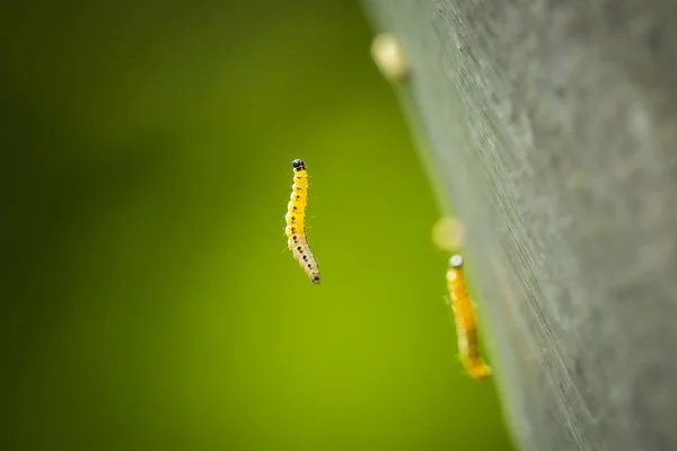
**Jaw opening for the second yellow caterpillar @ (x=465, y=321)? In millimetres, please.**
3 mm or so.

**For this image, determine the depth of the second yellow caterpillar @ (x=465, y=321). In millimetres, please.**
Somewhere near 125 mm.

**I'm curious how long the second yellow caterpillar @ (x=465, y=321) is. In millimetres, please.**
I'd guess 17 mm.

